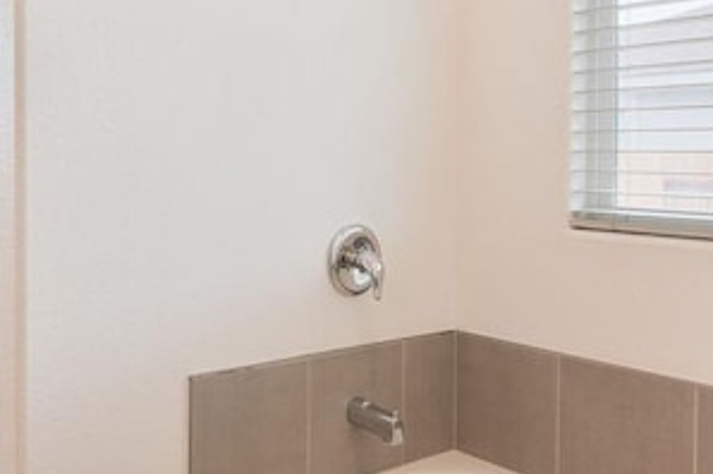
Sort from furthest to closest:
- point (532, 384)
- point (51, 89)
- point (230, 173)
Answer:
point (532, 384)
point (230, 173)
point (51, 89)

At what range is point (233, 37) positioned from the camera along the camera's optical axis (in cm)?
154

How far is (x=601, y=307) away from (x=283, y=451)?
2.33ft

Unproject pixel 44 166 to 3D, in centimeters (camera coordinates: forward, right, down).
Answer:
(132, -52, -12)

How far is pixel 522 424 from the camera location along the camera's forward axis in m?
1.91

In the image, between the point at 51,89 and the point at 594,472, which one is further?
the point at 594,472

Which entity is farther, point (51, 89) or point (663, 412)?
point (663, 412)

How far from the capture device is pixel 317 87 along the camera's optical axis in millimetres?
1690

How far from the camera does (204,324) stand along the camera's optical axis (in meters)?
1.56

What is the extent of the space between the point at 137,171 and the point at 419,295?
0.79 m

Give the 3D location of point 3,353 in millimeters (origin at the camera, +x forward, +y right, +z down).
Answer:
(1381, -610, 200)

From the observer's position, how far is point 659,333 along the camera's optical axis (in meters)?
1.67

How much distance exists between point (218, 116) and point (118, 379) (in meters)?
0.52

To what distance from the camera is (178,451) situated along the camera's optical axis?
1.54m

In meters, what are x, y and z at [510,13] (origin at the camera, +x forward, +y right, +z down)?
(1.85, 0.34, -0.50)

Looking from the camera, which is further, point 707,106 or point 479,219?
point 479,219

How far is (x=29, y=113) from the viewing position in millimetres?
1303

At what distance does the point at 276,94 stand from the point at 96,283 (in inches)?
20.4

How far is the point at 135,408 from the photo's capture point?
1476 millimetres

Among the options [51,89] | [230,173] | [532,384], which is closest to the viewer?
[51,89]

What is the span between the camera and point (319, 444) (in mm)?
1756

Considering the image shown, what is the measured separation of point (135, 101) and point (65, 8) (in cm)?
20

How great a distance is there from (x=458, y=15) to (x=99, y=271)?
3.48ft
